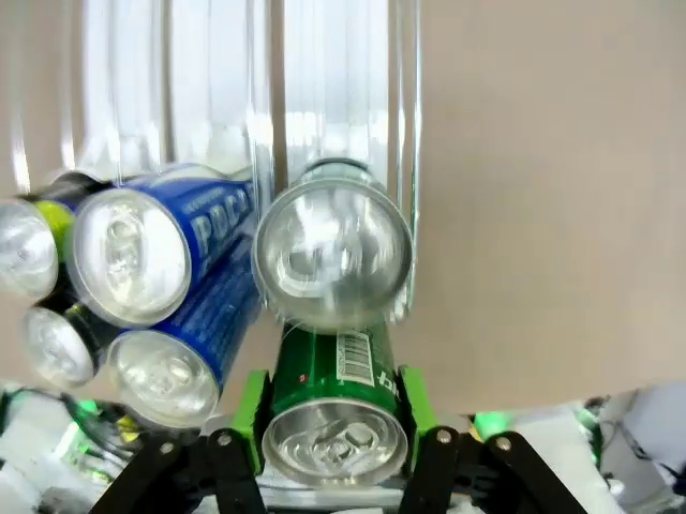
How far is pixel column 259, row 429 located from pixel column 518, row 213? Answer in cm. Round it. 23
depth from camera for pixel column 526, row 285
Answer in cm. Round it. 28
whether pixel column 376, row 203 is farther from the viewer than pixel column 205, row 176
Answer yes or no. No.
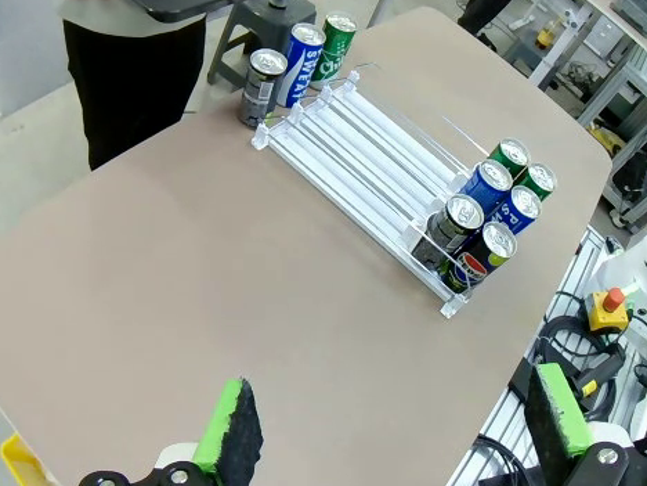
How far is pixel column 140, row 447 located from pixel column 338, row 67? Answer in cm. Round it. 64
depth from camera for pixel column 494, row 33
Answer in cm. Round it. 302
whether pixel column 299, row 470 is farther from the viewer than pixel column 338, row 67
Answer yes or no. No.
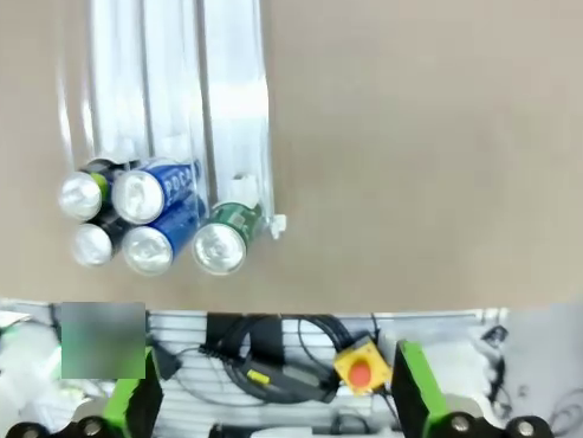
How far is pixel column 403, row 64 located from pixel column 101, row 429? Answer in cm. Round it. 47
depth from camera for pixel column 141, row 199
Answer in cm. Round it. 39
whether pixel column 331, row 171 is farther from the viewer than pixel column 446, row 321
Answer yes or no. No.
